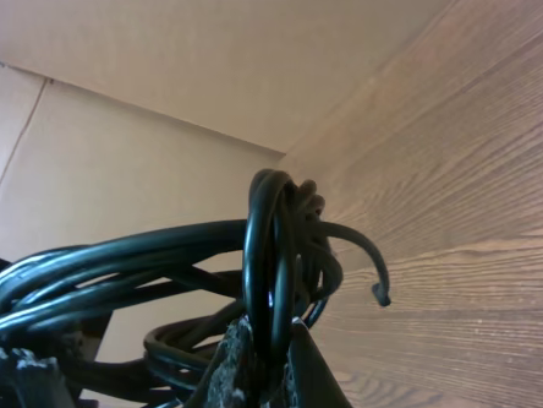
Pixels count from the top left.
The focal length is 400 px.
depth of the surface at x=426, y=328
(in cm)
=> 48.5cm
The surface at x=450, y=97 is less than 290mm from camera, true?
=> No
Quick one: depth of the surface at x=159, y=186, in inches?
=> 41.5in
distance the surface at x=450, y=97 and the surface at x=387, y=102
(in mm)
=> 159mm
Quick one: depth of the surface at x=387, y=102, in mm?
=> 681mm
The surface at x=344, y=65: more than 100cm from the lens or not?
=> No
